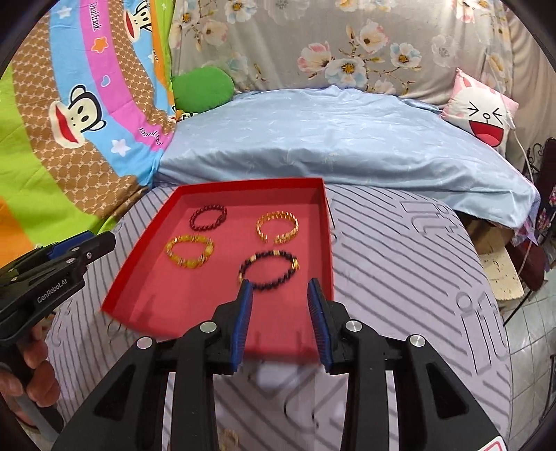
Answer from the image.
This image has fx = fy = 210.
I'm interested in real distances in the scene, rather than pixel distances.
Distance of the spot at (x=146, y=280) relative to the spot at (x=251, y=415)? approx. 8.5 inches
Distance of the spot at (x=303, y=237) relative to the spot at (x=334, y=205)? approx. 3.3 inches
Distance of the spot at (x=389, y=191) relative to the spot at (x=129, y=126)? approx. 27.8 inches
